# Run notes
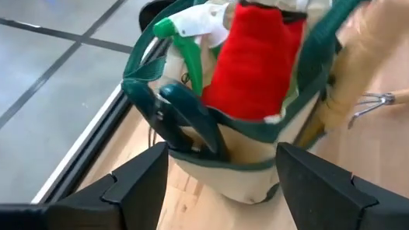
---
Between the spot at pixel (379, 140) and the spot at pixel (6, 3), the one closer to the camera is the spot at pixel (379, 140).
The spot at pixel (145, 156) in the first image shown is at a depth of 89 millimeters.
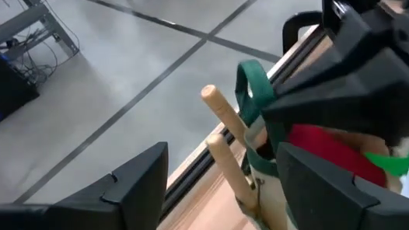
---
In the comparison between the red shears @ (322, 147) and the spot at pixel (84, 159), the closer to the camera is the red shears @ (322, 147).
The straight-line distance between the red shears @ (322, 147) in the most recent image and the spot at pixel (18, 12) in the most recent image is 3101 millimeters.
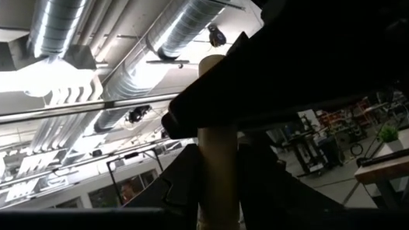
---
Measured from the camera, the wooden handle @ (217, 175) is 86 millimeters away.
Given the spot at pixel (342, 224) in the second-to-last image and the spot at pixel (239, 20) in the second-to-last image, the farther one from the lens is the spot at pixel (239, 20) in the second-to-last image.
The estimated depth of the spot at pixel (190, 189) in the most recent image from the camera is 66 millimeters.
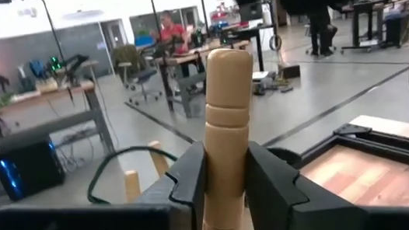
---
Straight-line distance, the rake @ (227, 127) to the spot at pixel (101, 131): 3043 millimeters.
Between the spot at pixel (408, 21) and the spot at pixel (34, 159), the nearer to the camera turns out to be the spot at pixel (34, 159).
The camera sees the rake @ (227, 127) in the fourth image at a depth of 88 millimeters.
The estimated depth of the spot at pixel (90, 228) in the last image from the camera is 35 millimeters.
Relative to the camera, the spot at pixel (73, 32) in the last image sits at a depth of 4132 millimeters.
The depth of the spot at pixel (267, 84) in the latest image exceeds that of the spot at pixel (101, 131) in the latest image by 1159 millimeters.
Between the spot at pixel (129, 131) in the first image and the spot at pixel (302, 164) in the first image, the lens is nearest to the spot at pixel (302, 164) in the first image.
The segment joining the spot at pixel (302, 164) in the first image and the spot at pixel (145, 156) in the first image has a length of 54 millimeters.
